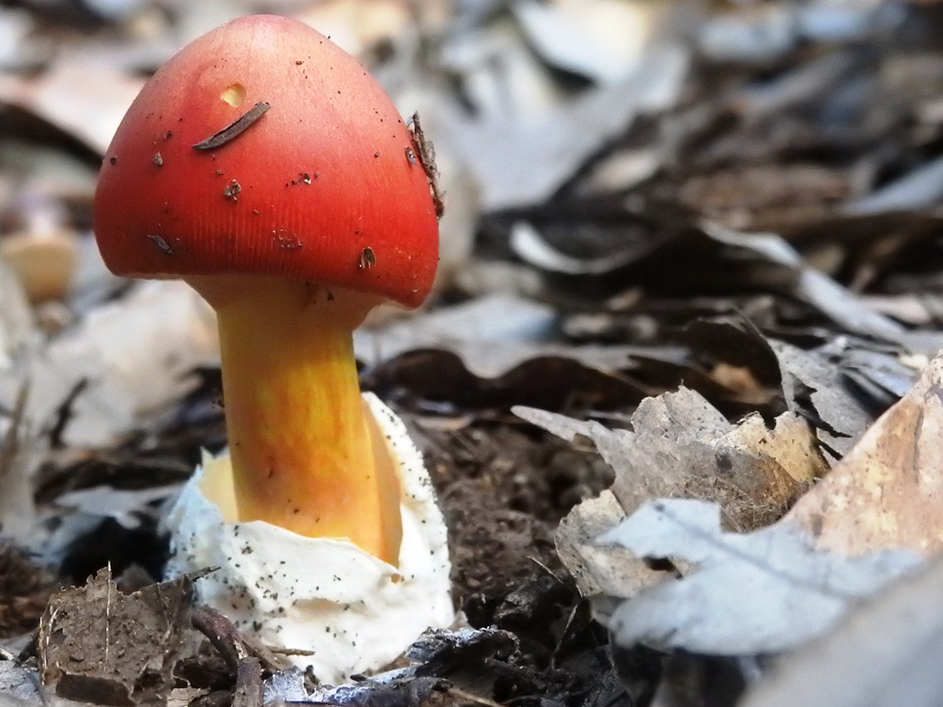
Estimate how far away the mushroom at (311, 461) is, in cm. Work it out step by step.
Edges: (303, 22), (324, 683)
Real span ~ 10.4 cm
Apparent span = sqrt((324 - 303)**2 + (683 - 22)**2) = 661 px
Focal length ~ 2660 px
Depth = focal length * real span / apparent span = 2660 * 10.4 / 661 = 41.9 cm
